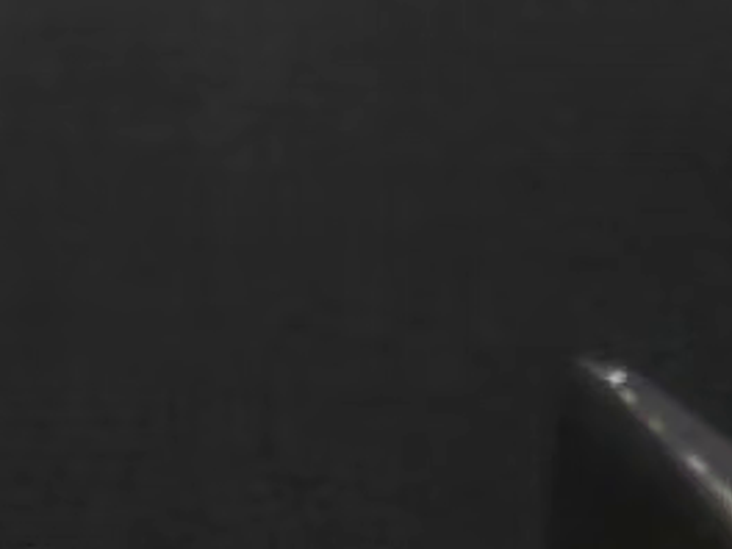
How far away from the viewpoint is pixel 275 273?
0.339 metres

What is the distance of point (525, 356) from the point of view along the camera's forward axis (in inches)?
13.04

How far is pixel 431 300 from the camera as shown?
33.8cm

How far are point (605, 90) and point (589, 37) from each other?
0.020m

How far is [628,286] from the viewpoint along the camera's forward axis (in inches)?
13.56

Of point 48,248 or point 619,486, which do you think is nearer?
point 619,486

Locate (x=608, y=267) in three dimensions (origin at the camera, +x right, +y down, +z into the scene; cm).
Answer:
(5.8, -0.2, 34.7)

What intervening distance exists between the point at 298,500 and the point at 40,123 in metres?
0.128

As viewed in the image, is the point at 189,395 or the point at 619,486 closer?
the point at 619,486

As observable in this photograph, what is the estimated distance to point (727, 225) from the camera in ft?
1.171

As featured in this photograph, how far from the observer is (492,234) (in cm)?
35.0

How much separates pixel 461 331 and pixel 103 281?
0.087 metres

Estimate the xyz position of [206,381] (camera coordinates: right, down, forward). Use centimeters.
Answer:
(-3.7, 2.5, 32.0)

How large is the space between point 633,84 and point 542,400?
0.342 feet

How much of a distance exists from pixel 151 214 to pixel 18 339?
1.89 inches

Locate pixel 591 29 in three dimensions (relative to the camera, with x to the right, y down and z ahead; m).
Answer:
(0.064, -0.070, 0.395)

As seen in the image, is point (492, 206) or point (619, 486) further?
point (492, 206)

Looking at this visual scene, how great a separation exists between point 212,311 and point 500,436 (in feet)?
0.236

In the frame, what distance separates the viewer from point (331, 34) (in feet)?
1.273

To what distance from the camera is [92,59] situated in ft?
1.236

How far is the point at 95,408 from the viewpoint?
0.314m
